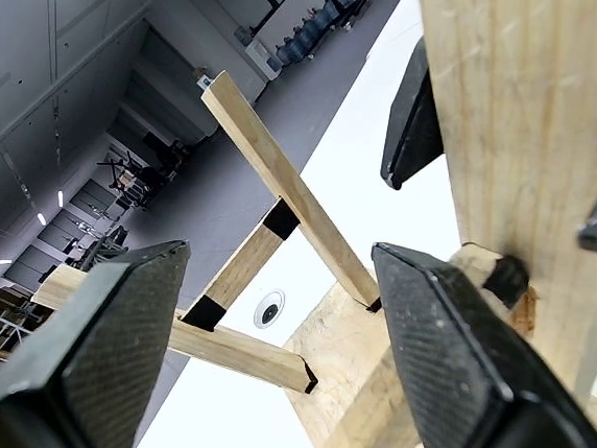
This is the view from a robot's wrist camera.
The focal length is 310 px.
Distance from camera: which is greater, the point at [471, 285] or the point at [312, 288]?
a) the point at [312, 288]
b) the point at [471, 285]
a)
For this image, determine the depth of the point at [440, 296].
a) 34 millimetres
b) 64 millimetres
b)
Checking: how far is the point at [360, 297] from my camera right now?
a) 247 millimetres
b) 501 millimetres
a)
